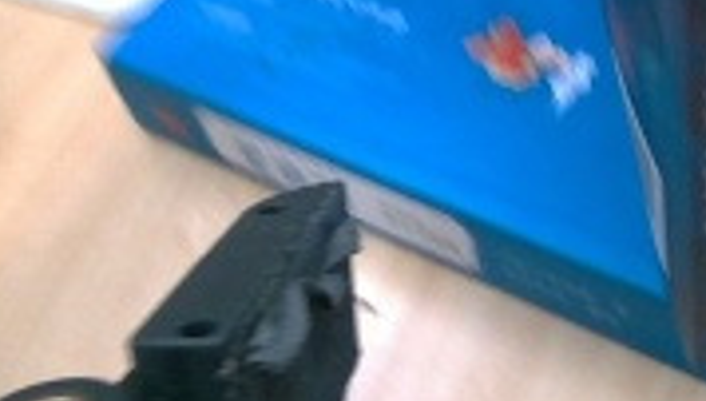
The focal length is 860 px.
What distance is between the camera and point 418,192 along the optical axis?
0.20m

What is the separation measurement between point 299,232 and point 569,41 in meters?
0.14

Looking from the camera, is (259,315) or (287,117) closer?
(259,315)

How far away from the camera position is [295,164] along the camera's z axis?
0.23 meters

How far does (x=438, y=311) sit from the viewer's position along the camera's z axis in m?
0.21

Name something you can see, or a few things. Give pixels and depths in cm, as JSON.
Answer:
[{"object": "flat book", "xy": [458, 45], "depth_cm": 22.2}]

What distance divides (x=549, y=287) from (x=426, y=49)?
0.233 ft

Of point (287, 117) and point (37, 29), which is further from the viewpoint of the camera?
point (37, 29)

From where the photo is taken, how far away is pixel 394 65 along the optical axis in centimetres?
22.3

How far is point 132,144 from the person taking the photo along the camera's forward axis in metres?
0.27

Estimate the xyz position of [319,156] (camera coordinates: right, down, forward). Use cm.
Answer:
(-0.7, -1.0, 21.5)

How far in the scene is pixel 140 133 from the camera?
10.85 inches

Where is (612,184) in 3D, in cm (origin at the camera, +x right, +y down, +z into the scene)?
(5.7, -0.4, 18.3)

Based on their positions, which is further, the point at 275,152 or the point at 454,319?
the point at 275,152

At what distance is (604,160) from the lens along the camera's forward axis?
0.617 feet

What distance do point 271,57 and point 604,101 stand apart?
0.289ft

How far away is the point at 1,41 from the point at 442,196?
0.19 metres

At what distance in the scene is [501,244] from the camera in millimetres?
191
